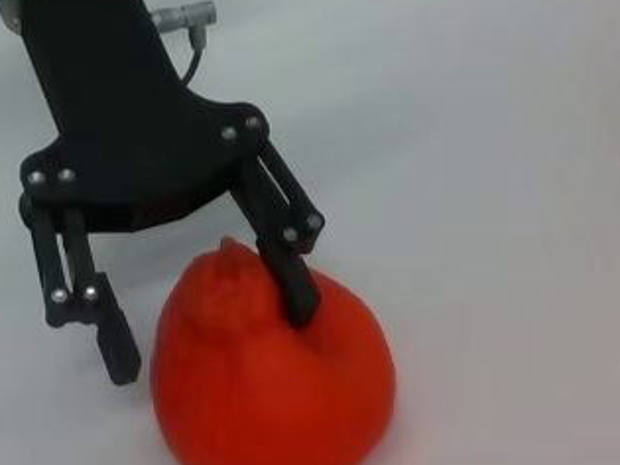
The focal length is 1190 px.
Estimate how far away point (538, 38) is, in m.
0.586
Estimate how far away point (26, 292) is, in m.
0.520
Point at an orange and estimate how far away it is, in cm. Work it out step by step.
Pixel: (272, 383)
Opposite edges: (156, 340), (386, 427)
Size in pixels = √((386 − 156)² + (427 − 340)²) = 246 px
Real size ≈ 8.0 cm
Depth = focal length × real size ÷ size in pixels = 1190 × 8.0 ÷ 246 = 38.7 cm
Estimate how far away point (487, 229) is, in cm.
48.2
